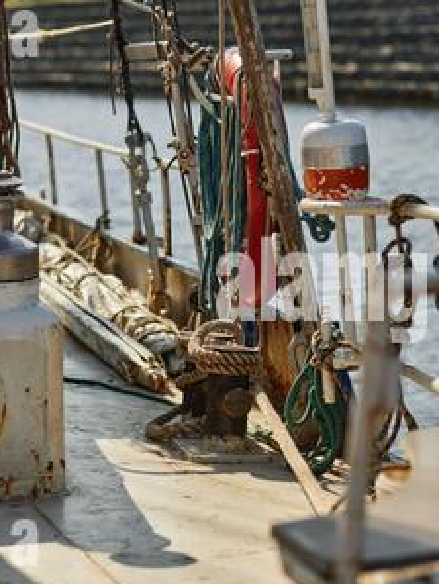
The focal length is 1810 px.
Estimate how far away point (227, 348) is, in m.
7.375
